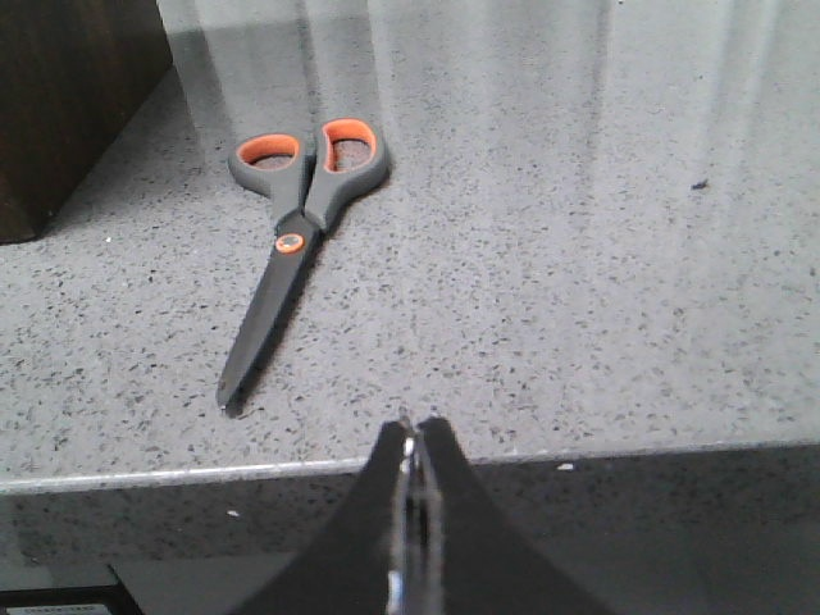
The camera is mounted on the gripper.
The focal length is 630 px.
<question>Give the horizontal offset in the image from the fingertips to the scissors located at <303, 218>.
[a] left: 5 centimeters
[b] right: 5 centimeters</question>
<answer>a</answer>
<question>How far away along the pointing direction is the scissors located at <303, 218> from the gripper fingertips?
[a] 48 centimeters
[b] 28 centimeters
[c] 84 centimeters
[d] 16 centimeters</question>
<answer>d</answer>
